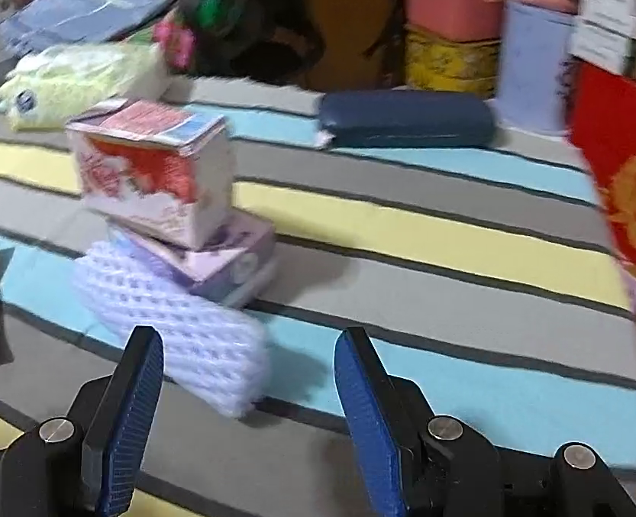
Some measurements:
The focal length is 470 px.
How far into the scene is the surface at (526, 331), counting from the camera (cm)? 22
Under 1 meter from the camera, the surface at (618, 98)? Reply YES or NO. YES.
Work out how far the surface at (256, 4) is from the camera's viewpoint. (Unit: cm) 70
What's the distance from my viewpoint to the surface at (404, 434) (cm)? 8
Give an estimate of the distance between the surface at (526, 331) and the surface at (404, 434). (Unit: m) 0.16
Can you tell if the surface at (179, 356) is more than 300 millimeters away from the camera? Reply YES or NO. NO.
